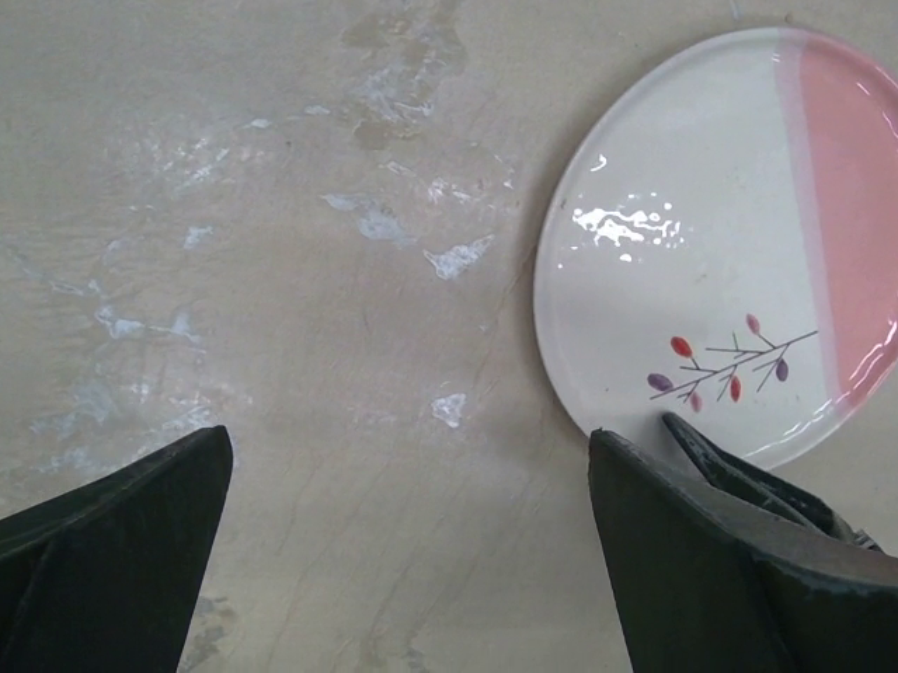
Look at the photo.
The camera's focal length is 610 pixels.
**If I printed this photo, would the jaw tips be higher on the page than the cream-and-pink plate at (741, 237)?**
No.

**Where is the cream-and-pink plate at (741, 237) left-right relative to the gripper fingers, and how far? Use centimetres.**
Right by 15.3 cm.

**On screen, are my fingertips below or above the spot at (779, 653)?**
Above.

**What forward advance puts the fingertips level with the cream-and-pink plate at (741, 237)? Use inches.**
5.8 in.

